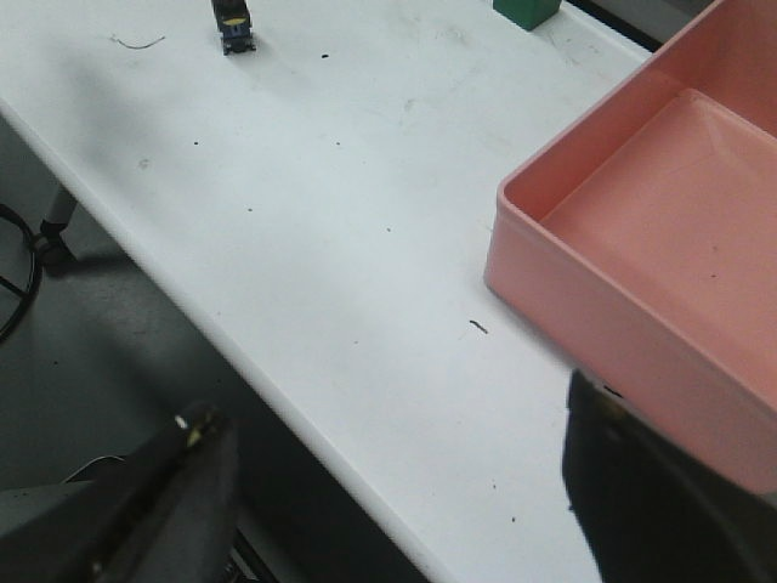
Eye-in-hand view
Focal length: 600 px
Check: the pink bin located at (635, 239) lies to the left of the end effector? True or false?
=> False
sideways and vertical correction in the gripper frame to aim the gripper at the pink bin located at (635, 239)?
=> Right: 185 mm / down: 63 mm
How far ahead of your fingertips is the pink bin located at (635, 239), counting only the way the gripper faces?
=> Roughly 342 mm
